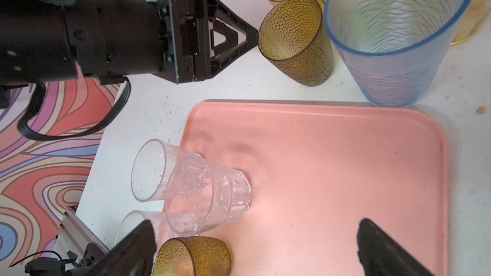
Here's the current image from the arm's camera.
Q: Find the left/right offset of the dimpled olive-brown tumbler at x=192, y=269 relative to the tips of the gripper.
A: Left: 70 millimetres
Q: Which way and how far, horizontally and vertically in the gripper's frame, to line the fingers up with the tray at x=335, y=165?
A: Right: 97 millimetres; down: 84 millimetres
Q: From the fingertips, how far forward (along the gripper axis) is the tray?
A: 142 millimetres
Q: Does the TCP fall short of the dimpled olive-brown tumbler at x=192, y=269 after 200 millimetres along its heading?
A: No
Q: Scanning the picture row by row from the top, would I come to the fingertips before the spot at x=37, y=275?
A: Yes
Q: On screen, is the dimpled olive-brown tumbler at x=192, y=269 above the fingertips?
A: No
